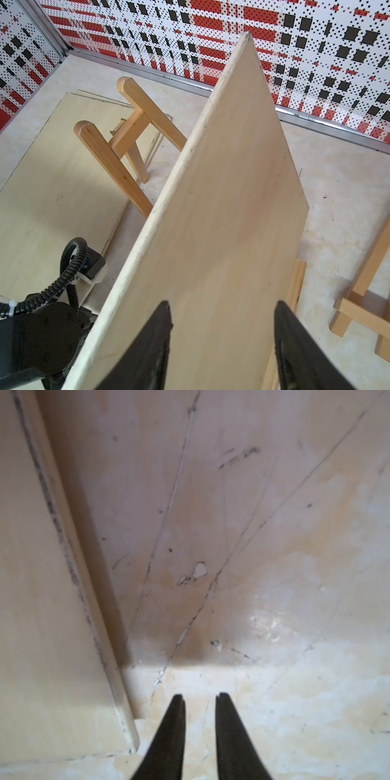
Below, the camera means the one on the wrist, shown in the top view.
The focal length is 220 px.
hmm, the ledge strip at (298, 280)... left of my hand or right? Right.
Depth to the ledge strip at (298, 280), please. Approx. 35.1 cm.
